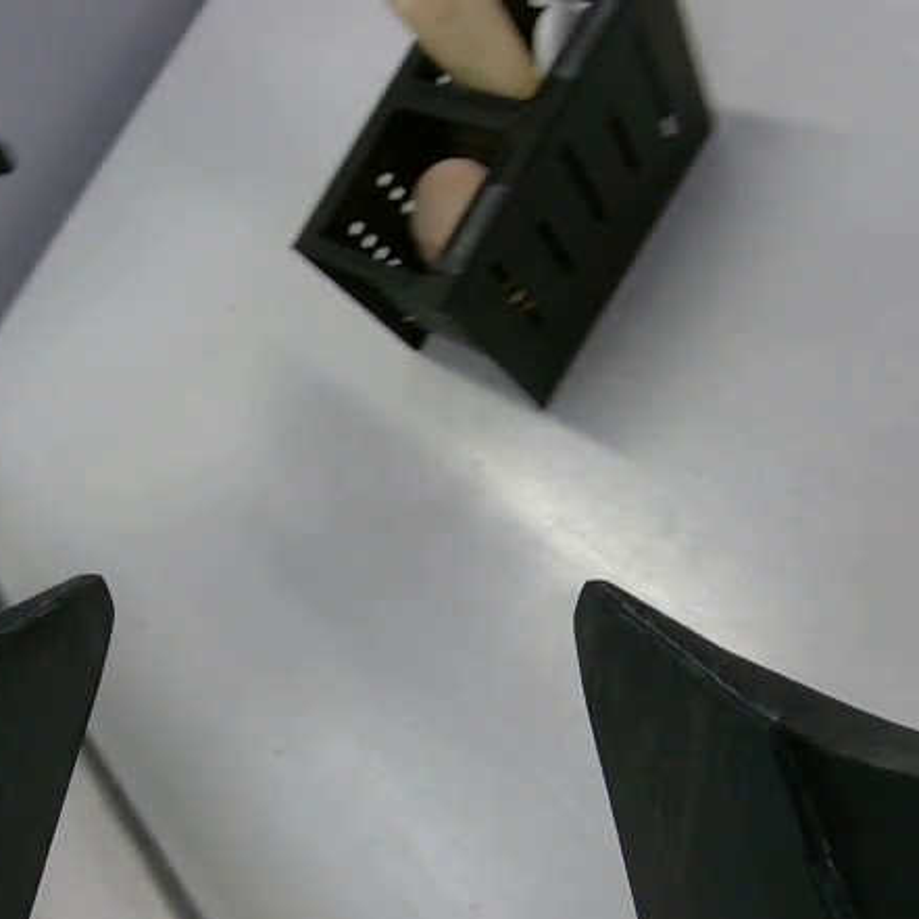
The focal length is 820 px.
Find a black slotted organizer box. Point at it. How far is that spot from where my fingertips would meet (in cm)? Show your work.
Where the fingertips would meet: pixel (338, 599), depth ≈ 14.9 cm
Black slotted organizer box: pixel (586, 161), depth ≈ 38.4 cm
Forward = object depth − fingertip depth = 38.4 − 14.9 = 23.5 cm
Right of the fingertips ≈ 10.8 cm
Down from the fingertips ≈ -17.6 cm
Total distance = √(forward² + right² + down²) = √(23.5² + 10.8² + (-17.6)²) = 31.3 cm
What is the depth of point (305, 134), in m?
0.644
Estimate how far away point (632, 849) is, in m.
0.119
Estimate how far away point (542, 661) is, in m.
0.424
